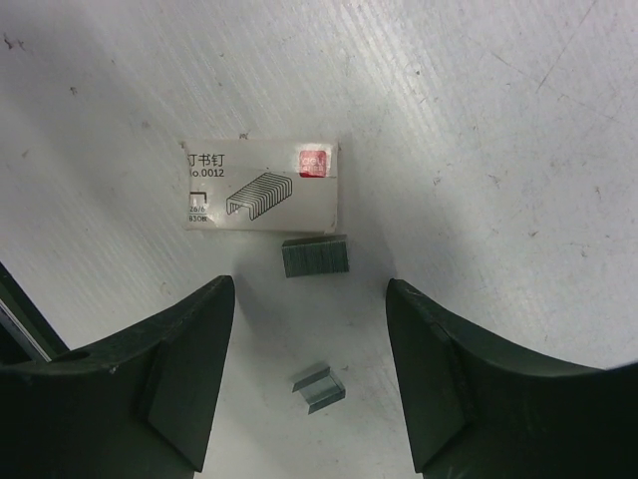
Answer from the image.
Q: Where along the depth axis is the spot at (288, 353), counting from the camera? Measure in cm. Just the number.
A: 16.3
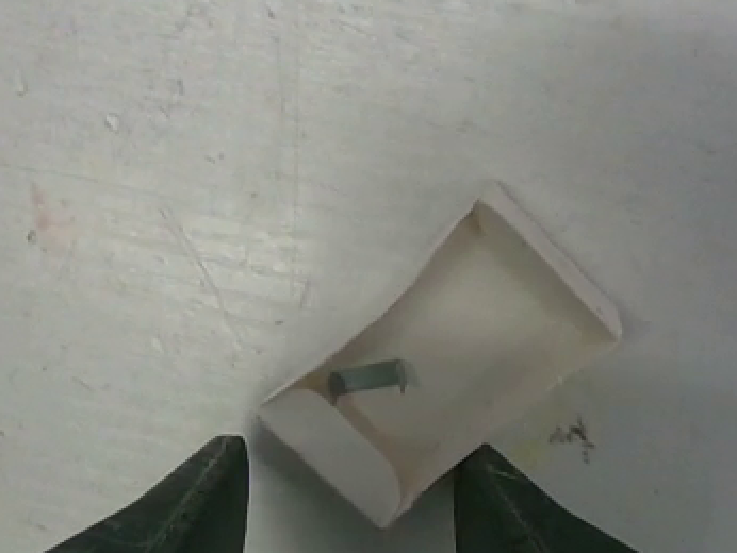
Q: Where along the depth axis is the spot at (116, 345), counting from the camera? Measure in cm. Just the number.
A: 15.4
